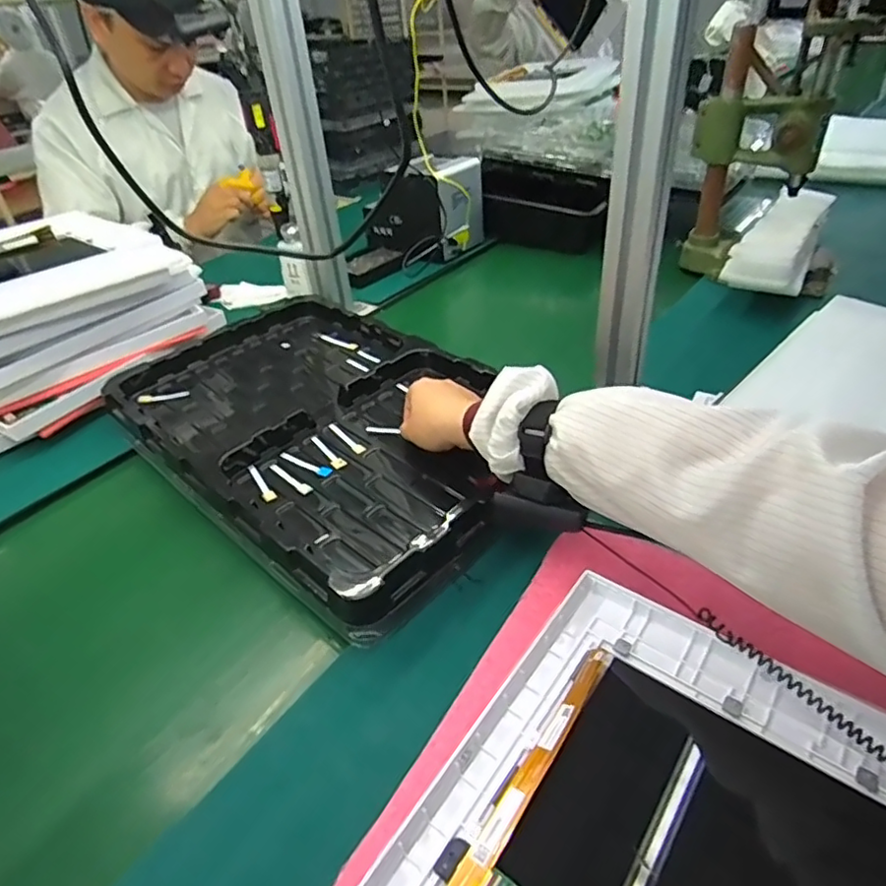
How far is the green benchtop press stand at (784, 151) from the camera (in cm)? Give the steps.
Opposite edges: (757, 25), (685, 270)
Actual size: about 37.3 cm
Size in the image = sqrt((757 - 685)^2 + (270 - 25)^2) = 255 px
Focal length: about 600 px
Depth = focal length * actual size / size in the image = 600 * 37.3 / 255 = 87.8 cm
